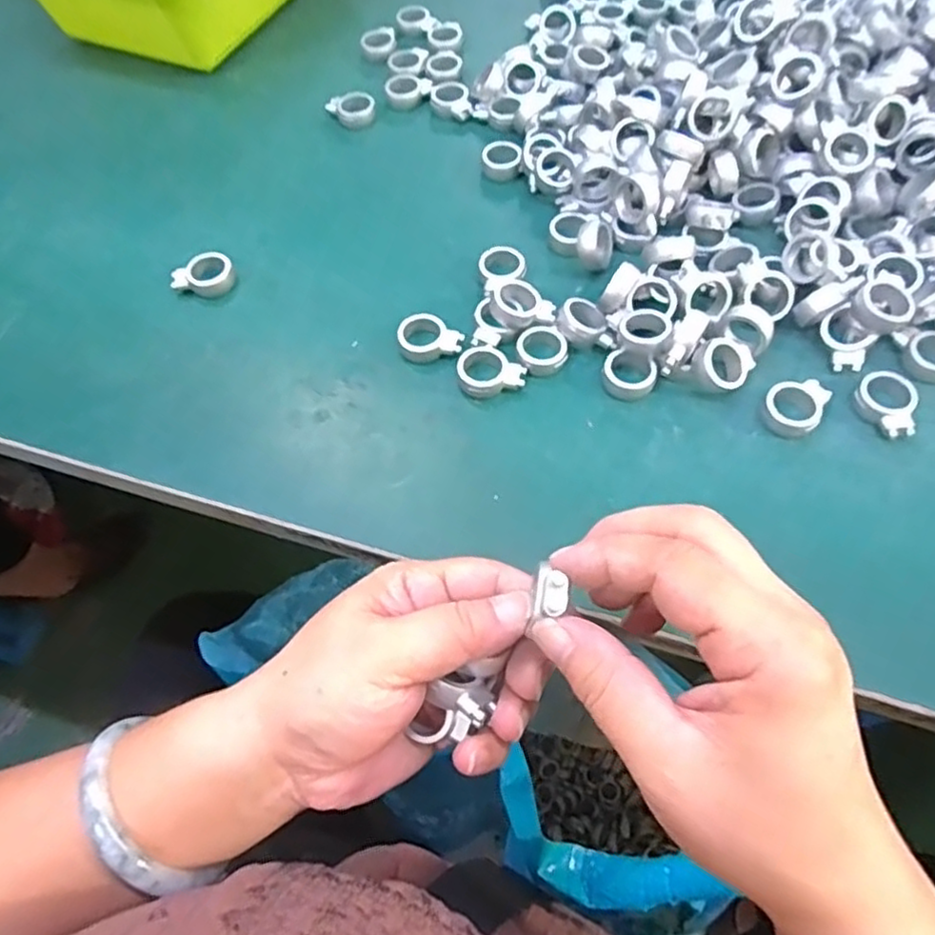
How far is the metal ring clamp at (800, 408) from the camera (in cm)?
31.8
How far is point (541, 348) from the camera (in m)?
0.337
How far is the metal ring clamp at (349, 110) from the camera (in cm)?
45.1
